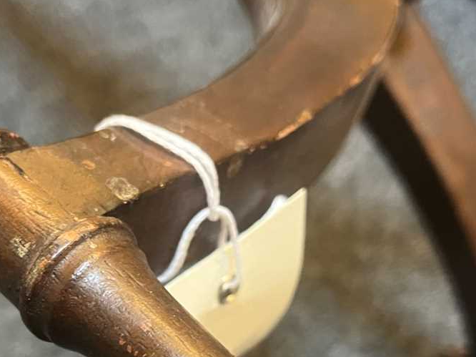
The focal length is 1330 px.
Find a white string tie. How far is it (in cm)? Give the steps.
Position in the image: (210, 192)
Edge pixels: (146, 119), (238, 289)
Span in pixels = √((238 − 146)² + (289 − 119)²) = 193 px
Physical span ≈ 5.3 cm
Distance = focal length × physical span ÷ span in pixels = 1330 × 5.3 ÷ 193 = 36.5 cm
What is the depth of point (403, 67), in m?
0.513
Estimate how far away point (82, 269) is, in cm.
32.6
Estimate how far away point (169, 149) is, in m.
0.363
